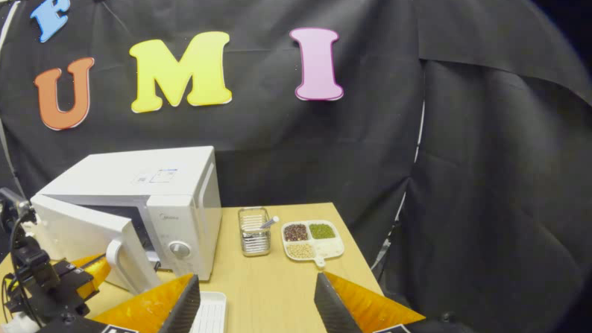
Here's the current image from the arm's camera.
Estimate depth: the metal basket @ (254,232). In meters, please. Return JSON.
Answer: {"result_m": 0.528}
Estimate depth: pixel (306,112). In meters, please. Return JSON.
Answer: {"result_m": 0.809}
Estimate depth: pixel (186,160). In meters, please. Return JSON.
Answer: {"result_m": 0.521}
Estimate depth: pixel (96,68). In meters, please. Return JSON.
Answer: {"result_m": 0.567}
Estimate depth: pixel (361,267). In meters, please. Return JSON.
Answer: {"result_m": 0.515}
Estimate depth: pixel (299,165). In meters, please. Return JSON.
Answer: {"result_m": 0.873}
